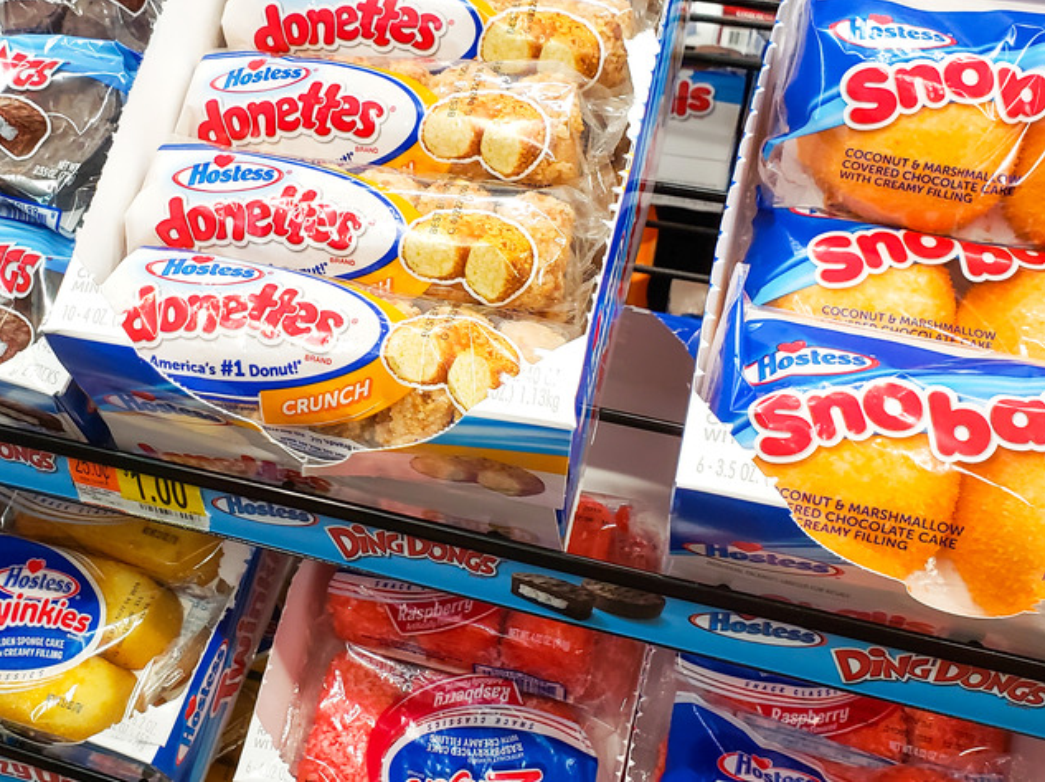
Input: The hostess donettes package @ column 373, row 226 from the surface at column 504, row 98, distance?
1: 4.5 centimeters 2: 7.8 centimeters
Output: 2
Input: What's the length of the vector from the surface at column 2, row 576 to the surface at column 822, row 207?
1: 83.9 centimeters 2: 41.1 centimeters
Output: 2
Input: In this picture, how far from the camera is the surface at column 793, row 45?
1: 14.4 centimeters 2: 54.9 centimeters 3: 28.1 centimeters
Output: 2
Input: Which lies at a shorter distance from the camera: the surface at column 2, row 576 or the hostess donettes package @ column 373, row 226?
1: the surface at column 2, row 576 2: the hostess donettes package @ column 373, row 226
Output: 2
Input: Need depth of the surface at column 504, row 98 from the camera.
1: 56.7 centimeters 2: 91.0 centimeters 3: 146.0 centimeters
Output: 1
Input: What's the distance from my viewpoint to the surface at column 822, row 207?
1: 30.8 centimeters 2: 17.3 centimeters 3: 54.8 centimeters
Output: 3
